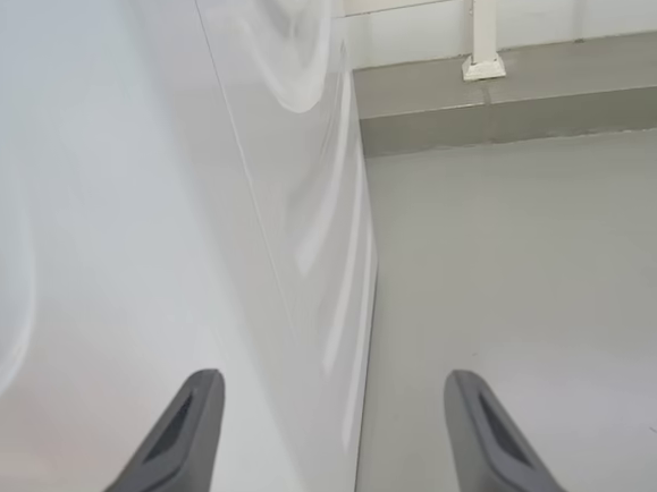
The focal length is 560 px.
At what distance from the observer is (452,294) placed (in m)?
0.745

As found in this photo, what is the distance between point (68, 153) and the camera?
0.712ft

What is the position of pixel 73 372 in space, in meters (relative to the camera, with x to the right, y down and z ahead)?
(-0.140, 0.069, 0.294)

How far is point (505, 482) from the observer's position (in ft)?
0.243

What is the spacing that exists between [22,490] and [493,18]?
106.4cm

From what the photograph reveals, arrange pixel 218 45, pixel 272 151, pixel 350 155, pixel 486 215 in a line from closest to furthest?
1. pixel 218 45
2. pixel 272 151
3. pixel 350 155
4. pixel 486 215

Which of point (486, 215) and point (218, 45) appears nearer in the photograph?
point (218, 45)

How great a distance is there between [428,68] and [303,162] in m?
0.910

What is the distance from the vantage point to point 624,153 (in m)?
0.972

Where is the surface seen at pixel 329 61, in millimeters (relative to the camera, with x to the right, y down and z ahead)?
(1, -159, 520)

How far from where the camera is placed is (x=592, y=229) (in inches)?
32.13

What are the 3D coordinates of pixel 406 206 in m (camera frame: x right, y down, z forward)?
(0.130, -0.062, 0.943)

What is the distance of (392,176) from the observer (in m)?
1.038

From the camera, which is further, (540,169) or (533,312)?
(540,169)

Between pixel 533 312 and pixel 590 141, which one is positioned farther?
pixel 590 141

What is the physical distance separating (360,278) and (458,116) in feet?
1.797

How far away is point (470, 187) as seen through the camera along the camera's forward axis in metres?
0.963

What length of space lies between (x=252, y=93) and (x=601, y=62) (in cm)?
101.0

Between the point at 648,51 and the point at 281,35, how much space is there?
1005 millimetres

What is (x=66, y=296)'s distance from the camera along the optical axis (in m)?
0.261

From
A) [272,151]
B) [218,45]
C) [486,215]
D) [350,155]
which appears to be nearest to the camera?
[218,45]

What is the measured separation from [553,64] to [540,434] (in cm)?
82.4

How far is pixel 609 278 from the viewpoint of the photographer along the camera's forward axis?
2.368 ft
